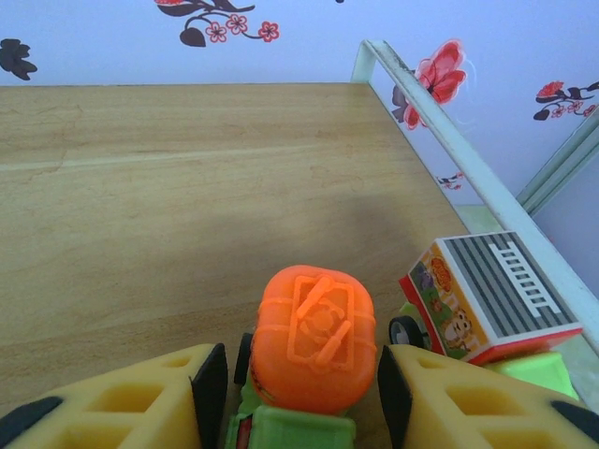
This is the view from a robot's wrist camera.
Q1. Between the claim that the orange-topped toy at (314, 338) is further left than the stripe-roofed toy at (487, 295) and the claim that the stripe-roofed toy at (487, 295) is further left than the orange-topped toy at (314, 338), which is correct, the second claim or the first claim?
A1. The first claim

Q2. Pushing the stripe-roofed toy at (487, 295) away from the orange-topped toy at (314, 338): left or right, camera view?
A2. Right

